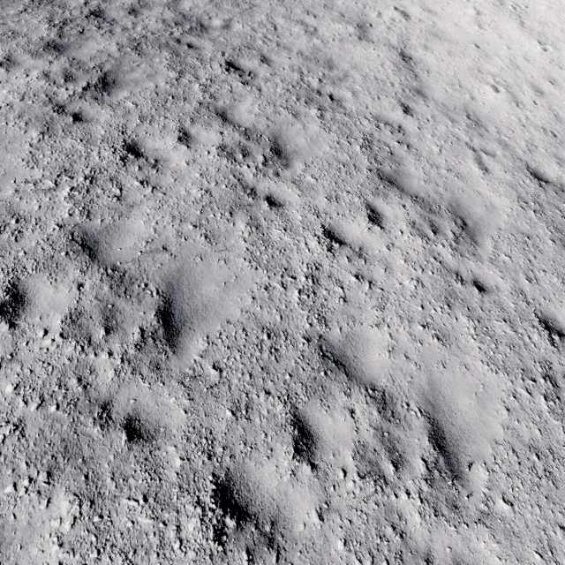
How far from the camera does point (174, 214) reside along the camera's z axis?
4785 millimetres

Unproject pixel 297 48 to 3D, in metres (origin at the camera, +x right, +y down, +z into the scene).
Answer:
(0.44, -7.03, 8.48)

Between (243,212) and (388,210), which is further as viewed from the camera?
(388,210)

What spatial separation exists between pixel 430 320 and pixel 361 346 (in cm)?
135

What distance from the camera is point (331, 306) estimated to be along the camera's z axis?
4.53 m

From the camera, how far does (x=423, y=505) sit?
11.4 ft

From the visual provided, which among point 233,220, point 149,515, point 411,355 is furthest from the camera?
point 233,220

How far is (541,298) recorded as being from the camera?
522 cm

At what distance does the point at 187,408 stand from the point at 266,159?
4799 millimetres

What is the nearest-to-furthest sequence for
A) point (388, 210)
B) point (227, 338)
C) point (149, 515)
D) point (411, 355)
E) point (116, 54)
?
point (149, 515)
point (227, 338)
point (411, 355)
point (388, 210)
point (116, 54)

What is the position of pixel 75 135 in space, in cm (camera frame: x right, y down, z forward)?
(-385, -273, 525)

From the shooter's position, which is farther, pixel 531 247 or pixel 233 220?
pixel 531 247

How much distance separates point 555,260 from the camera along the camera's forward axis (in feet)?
18.7

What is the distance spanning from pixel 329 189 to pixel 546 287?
4.53m

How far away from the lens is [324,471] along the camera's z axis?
346 cm

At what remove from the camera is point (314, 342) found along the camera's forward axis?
13.8 ft

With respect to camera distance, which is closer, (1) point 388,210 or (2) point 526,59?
(1) point 388,210

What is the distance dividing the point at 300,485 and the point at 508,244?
19.3 ft

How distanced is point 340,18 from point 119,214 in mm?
10974

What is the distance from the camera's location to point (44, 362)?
11.2 ft

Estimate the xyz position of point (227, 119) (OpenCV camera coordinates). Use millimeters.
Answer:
(-1226, -3619, 6277)

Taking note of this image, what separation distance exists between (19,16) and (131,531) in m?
11.2

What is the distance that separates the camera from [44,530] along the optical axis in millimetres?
2750
